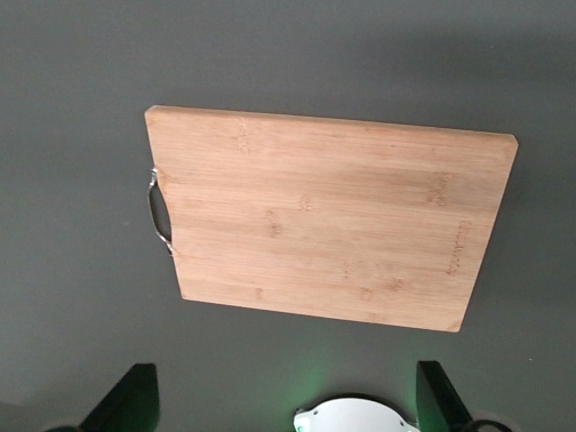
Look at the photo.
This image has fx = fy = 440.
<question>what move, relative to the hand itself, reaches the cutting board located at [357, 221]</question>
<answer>right by 5.0 centimetres, up by 4.0 centimetres, forward by 27.7 centimetres</answer>
